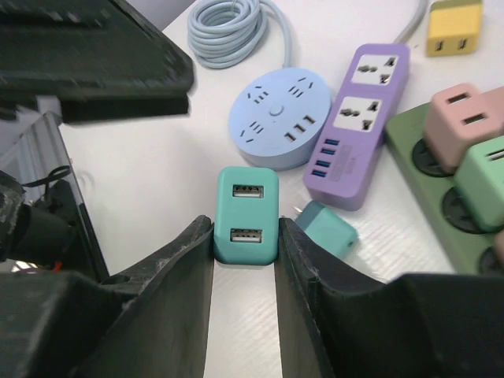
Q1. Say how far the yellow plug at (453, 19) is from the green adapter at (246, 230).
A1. 29.4 cm

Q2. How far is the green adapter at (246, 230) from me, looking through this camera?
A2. 12.1 cm

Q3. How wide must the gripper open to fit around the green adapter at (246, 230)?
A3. 2.4 cm

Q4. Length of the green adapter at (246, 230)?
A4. 3.8 cm

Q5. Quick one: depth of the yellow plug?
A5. 27.5 cm

